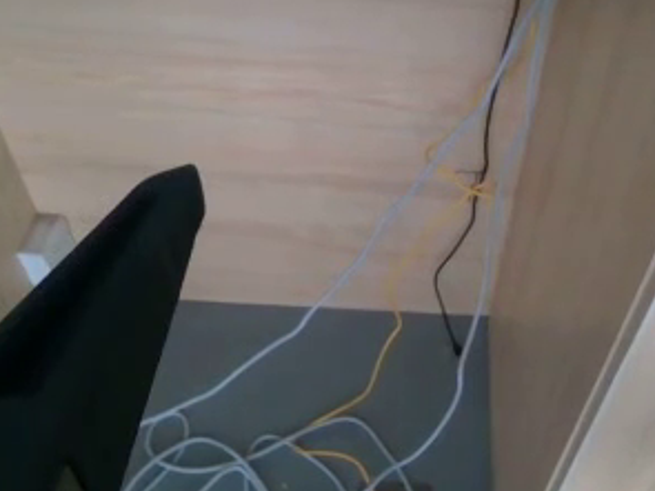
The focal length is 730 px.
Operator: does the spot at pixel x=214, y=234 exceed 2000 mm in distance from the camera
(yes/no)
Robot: no
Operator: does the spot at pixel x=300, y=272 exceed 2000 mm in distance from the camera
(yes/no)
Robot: no
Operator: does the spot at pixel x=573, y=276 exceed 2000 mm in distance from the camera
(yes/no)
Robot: no
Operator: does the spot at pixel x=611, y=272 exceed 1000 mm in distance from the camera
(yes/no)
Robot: no
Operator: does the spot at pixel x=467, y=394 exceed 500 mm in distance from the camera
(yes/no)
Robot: yes
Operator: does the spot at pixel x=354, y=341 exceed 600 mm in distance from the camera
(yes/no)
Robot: yes
